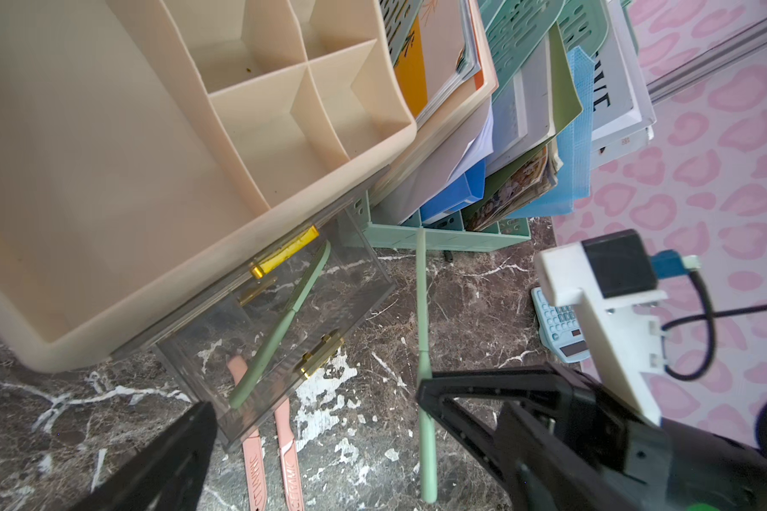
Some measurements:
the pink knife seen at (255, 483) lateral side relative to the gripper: left
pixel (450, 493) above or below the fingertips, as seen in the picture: below
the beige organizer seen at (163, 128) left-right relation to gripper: left
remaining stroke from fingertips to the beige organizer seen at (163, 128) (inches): 3.4
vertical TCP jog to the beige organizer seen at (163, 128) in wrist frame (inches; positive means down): -3.0
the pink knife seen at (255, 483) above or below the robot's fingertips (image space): below
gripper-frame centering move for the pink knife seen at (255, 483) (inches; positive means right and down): -4.3, 10.5
